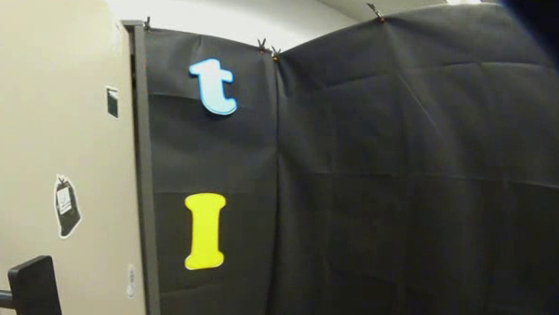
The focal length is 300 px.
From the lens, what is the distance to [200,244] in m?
0.793

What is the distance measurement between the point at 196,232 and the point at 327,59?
75.2 centimetres

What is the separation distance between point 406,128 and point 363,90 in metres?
0.184

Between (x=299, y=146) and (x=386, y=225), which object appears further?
(x=299, y=146)

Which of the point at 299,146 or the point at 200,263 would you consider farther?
the point at 299,146

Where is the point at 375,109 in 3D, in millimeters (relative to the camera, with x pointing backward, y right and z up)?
(-835, 280, 164)

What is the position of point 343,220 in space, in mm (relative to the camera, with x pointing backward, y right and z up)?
(-836, 187, -186)

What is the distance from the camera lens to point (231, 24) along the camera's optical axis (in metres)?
1.058

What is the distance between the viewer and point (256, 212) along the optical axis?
92.3 cm

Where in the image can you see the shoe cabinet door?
[14,190]

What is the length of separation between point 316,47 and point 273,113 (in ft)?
1.031

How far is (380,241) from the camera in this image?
75.0cm

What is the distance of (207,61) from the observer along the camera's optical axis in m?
0.927

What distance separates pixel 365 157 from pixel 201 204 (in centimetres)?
48.5

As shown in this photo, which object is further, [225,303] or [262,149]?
[262,149]

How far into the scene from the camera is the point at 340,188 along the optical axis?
865 millimetres

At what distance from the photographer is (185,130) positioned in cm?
83.0

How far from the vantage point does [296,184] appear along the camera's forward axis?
968 mm
